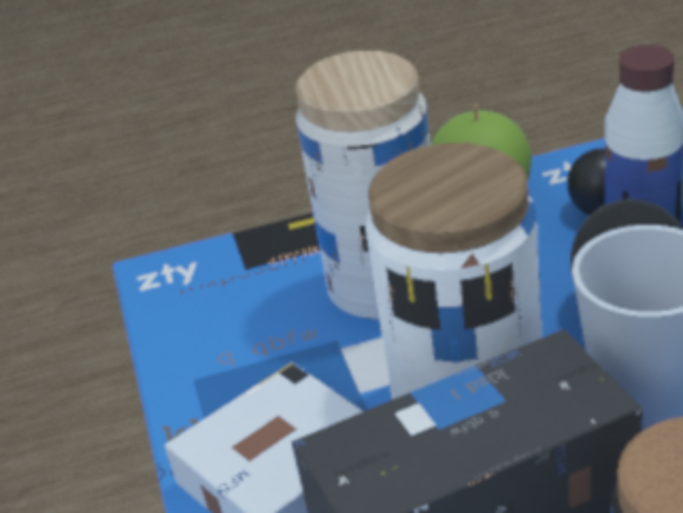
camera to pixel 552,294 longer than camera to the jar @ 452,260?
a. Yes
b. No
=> a.
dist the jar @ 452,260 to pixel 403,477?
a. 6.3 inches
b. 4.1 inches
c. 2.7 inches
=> b.
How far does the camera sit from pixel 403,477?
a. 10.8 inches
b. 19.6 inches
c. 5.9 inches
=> b.
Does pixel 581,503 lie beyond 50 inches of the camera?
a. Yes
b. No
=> b.
